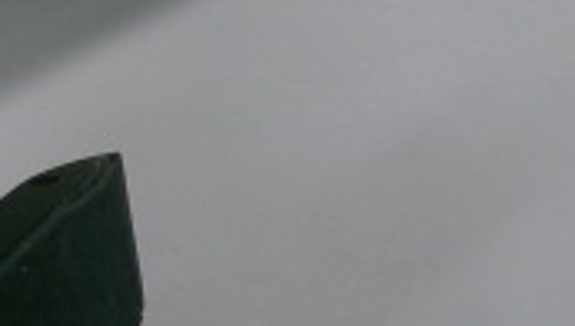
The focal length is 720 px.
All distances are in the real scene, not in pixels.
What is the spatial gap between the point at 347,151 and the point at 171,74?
6.2 cm

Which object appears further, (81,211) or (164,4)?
(164,4)

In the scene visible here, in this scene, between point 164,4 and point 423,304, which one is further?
point 164,4

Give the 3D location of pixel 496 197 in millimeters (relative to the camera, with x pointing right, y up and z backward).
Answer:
(64, -11, -216)

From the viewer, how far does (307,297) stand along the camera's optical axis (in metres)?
0.204

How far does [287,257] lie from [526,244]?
0.071 metres

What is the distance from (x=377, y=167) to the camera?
8.72 inches

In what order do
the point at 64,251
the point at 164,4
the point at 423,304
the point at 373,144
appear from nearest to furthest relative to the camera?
the point at 64,251 → the point at 423,304 → the point at 373,144 → the point at 164,4

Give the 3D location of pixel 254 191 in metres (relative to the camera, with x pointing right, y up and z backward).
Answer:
(-0.009, -0.009, -0.220)

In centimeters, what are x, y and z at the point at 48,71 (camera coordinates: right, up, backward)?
(-7.4, 2.8, -24.1)

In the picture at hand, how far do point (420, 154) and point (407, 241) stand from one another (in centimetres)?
2.9

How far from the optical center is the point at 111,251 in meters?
0.097

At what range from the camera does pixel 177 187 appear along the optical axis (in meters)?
0.221

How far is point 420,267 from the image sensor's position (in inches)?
8.15

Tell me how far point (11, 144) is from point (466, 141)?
0.456 feet

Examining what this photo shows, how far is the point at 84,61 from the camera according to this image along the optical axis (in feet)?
0.793

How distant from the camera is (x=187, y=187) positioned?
0.221 meters

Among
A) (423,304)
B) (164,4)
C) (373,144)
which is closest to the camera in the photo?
(423,304)

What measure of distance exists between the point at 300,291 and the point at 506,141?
0.081 meters

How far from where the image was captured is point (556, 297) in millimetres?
201

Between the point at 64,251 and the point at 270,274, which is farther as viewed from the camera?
the point at 270,274

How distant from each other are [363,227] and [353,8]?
0.080 m

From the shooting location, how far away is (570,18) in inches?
9.60
